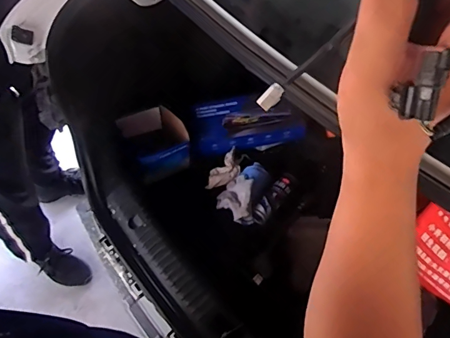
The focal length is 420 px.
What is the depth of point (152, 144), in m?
1.127
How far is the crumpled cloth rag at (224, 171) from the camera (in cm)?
119.9
